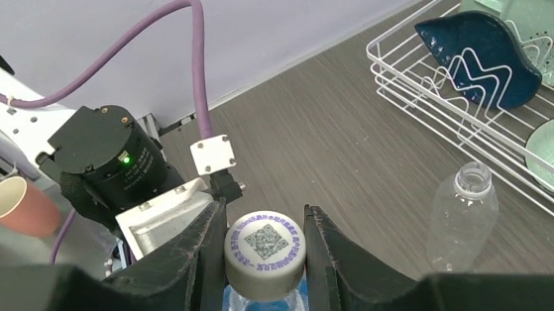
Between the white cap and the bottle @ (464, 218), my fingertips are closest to the white cap.
